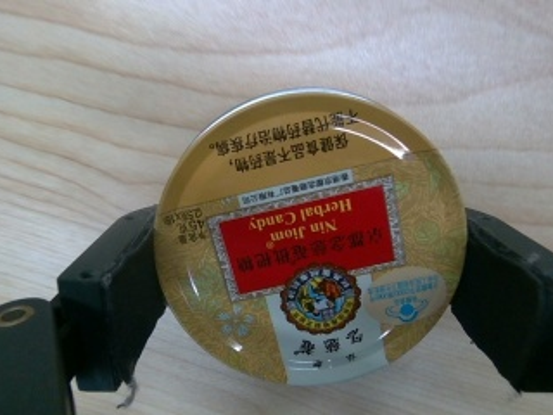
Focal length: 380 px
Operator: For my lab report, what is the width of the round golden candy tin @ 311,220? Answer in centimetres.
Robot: I'd estimate 6.5 cm.
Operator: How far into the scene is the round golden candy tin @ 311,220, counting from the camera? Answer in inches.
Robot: Roughly 3.0 in.
